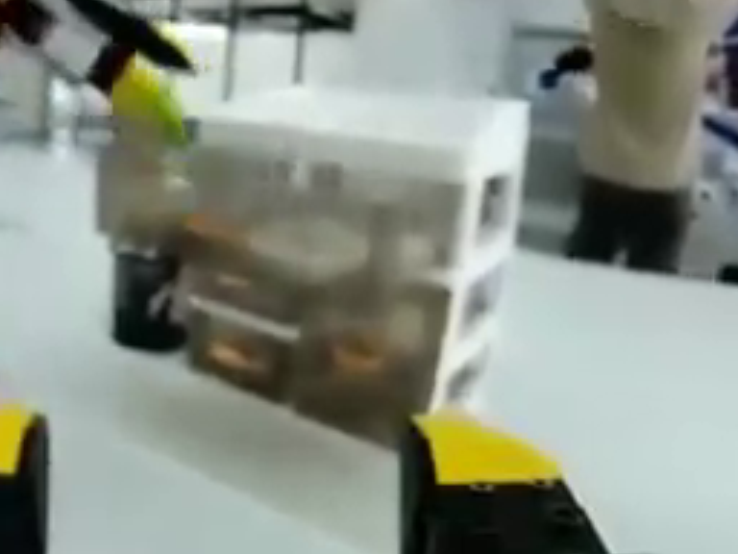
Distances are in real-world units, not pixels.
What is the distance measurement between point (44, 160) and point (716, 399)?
1.704m

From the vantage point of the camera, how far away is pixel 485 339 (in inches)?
20.36

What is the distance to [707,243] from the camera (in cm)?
275.0

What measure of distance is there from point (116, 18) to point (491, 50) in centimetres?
490.5

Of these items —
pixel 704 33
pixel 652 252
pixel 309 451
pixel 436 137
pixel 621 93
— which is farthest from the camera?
pixel 652 252

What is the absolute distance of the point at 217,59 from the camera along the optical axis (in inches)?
201.25

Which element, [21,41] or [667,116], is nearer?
[21,41]

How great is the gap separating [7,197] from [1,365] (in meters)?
0.770

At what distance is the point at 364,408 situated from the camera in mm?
440

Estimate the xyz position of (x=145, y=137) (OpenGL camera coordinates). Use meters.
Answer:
(-0.131, 0.081, -0.335)

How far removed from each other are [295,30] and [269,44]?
270 millimetres

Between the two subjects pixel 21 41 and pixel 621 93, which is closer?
pixel 21 41

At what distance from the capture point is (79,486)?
0.337m

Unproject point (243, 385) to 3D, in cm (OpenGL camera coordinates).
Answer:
(-9.8, -9.0, -48.9)

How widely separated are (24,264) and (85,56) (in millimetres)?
512

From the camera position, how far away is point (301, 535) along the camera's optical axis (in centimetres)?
33.8

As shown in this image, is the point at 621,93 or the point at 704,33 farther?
the point at 621,93

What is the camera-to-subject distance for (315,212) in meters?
0.425

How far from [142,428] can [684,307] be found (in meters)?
0.766

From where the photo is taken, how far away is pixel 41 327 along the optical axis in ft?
1.787

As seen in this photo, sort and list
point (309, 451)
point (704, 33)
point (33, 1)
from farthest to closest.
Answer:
point (704, 33), point (309, 451), point (33, 1)

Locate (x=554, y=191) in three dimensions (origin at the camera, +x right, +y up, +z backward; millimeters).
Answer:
(714, 291, -2247)

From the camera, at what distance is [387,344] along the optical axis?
0.421m
